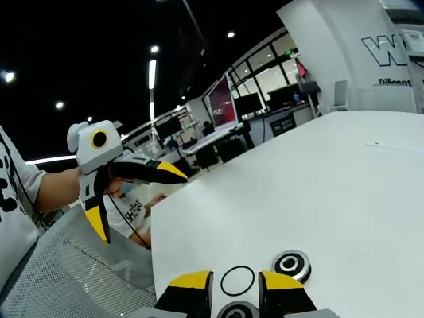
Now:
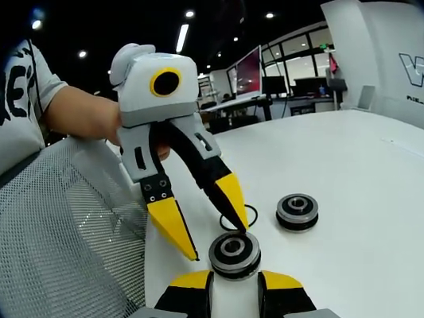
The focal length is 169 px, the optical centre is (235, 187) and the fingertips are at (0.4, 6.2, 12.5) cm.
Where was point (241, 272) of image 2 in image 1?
out of view
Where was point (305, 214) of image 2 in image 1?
[298, 271]
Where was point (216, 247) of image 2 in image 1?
out of view
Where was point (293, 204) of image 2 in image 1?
[284, 266]
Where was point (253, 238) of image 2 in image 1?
[252, 308]
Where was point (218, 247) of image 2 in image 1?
out of view
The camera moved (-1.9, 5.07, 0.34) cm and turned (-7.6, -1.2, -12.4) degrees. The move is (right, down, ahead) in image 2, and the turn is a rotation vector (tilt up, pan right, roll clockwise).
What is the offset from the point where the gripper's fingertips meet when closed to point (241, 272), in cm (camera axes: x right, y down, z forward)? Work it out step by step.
Same point in image 1: out of view, so can't triangulate
Estimated depth: about 11.7 cm
Right of the camera: about 0.4 cm
Down from the camera: about 6.5 cm
From the fingertips = (right, down, depth) - fingertips = (0.4, 6.5, 11.7) - (0.4, 6.2, 12.5) = (0.0, 0.3, -0.8) cm
Between the fingers? yes
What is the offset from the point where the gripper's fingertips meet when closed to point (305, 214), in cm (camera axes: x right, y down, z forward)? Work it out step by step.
Same point in image 1: (298, 271)
Lens distortion: too large to triangulate
Estimated depth: about 14.6 cm
Right of the camera: about 6.4 cm
Down from the camera: about 2.5 cm
From the fingertips = (right, down, depth) - fingertips = (6.4, 2.5, 14.6) - (0.4, 6.2, 12.5) = (6.0, -3.7, 2.1) cm
Between the fingers? no
